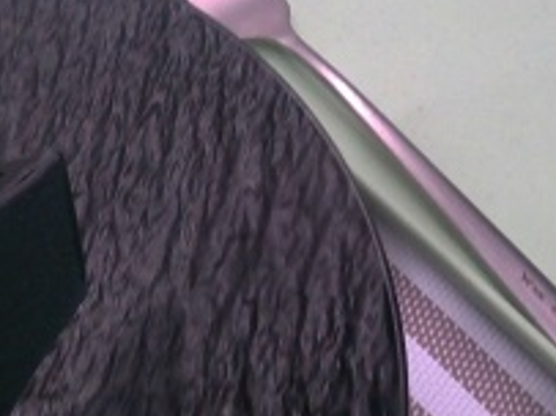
How far is point (121, 31) away from point (349, 20), in m? Number only.

0.069

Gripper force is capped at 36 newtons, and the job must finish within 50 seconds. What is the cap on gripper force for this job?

The gripper force is capped at 36 newtons.

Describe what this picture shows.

A dark, round plate with a rippled texture fills much of the view, with a shiny metal utensil and a patterned mat or cloth beside it on a pale surface, and a black gripper part at the left edge.

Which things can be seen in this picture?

dark plate, metal utensil, patterned mat or cloth, pale tabletop, black gripper part

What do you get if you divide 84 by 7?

Dividing 84 by 7 gives 12.

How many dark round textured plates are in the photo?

Just one

Estimate depth: the fork at (403, 157). Answer in m. Number only.

0.163

What's the 3D distance point (184, 296) to point (152, 165), in m? Number only.

0.032

I'm wondering how far the fork at (403, 157) is from the black plate at (171, 239). Answer in m. Number only.

0.068

